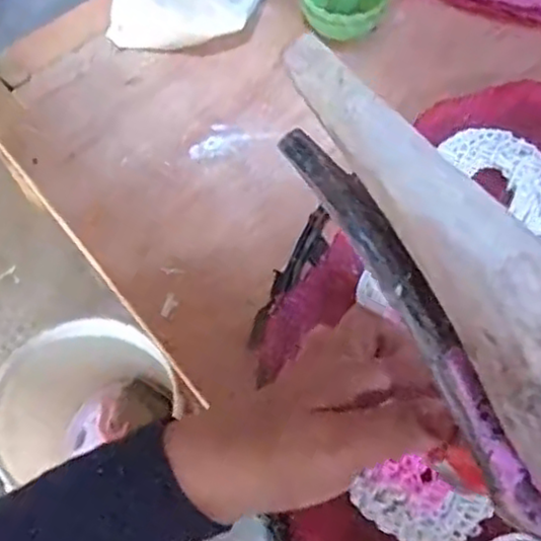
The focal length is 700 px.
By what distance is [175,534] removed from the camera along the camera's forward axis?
30.1 centimetres

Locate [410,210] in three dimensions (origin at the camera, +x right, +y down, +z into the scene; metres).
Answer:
(0.044, -0.019, 0.219)

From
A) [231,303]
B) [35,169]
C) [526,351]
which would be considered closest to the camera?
[526,351]

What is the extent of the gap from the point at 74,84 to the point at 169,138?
0.09m

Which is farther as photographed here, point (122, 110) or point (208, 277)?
point (122, 110)

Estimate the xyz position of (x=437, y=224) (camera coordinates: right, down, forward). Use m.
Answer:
(0.052, -0.014, 0.216)

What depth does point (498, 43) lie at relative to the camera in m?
0.49

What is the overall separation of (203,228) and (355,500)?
18.3cm

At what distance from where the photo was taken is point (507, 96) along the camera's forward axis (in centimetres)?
43.8

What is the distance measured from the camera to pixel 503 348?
210 millimetres

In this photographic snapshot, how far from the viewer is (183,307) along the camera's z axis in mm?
409

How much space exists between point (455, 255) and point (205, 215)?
24.5 centimetres

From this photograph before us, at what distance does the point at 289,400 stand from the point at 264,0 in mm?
338

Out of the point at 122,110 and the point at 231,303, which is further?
the point at 122,110

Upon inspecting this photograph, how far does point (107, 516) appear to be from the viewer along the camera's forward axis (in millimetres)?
308

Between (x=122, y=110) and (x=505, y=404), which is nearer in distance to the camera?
(x=505, y=404)

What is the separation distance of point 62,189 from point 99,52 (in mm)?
115

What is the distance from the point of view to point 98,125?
1.532ft

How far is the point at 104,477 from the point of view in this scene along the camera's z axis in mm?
304

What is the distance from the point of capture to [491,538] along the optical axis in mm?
344

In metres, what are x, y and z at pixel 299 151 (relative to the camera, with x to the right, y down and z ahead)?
(0.010, -0.043, 0.249)

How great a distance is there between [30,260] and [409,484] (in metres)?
0.64

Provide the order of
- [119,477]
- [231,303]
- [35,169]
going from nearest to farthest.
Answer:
[119,477] → [231,303] → [35,169]
